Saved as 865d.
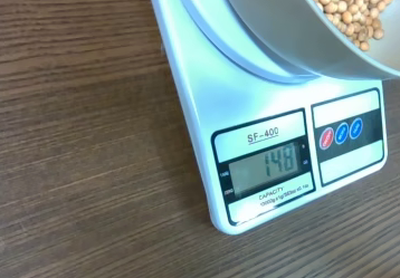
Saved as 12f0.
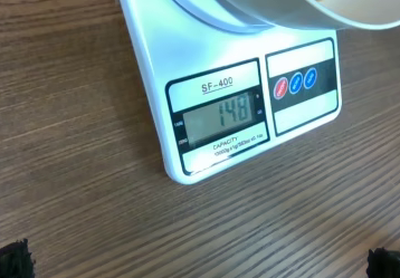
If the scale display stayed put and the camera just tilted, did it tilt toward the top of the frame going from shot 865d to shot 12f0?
no

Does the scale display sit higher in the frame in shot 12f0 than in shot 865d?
yes

